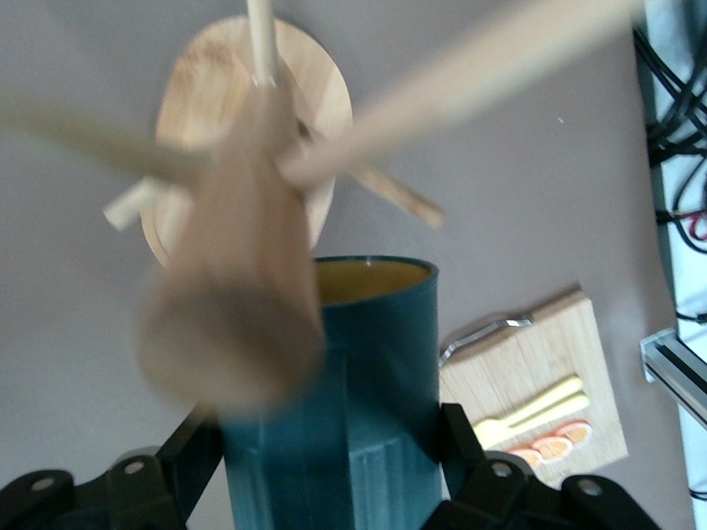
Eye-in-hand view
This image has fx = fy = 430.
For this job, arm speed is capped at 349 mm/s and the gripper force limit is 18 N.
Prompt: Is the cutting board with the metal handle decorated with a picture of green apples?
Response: No, the board shows orange or reddish citrus slices beside yellow utensils.

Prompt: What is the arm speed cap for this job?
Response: 349 mm/s

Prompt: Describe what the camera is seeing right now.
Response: Black gripper fingers are at the bottom of the view, on either side of a dark teal cup with a yellowish inside. A blurry wooden object with several rods sticking out of it is close to the camera, with a round wooden piece behind it. A wooden board with a metal handle lies to the right, and black cables are visible beyond the table's edge.

Prompt: From the camera, how far is the cup at (376, 388) (millimetres)?
Response: approximately 115 millimetres

Prompt: Work out how far the point at (433, 377) is from the camera's viewpoint. Report lengths in millimetres.
Response: approximately 133 millimetres

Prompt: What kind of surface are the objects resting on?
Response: They are resting on a plain, smooth grey surface that looks like a tabletop.

